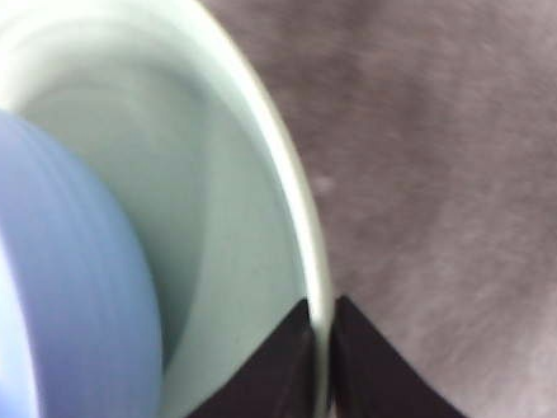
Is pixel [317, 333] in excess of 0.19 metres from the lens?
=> No
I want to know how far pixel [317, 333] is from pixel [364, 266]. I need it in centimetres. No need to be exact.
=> 10 centimetres
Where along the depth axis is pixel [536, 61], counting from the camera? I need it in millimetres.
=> 182 millimetres
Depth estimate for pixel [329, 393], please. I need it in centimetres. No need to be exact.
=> 11 centimetres
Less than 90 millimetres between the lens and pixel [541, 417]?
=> No
